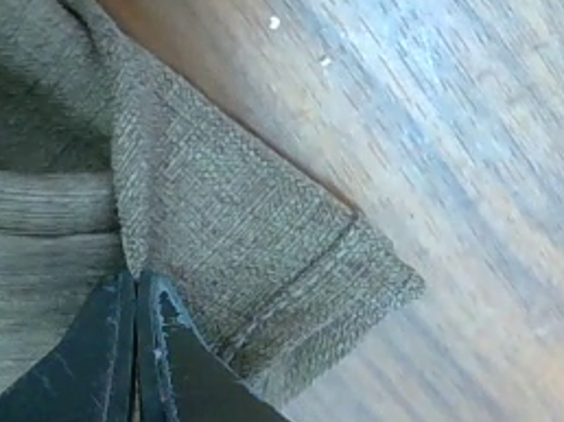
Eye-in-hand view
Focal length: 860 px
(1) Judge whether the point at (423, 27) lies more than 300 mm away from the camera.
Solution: No.
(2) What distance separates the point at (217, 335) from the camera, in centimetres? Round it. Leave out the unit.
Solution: 16
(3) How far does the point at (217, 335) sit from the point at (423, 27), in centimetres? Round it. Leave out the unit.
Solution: 7
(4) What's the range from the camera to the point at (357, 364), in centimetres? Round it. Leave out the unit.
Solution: 18
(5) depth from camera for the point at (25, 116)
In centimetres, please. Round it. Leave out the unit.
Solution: 15
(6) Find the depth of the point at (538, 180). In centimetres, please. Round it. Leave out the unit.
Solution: 17
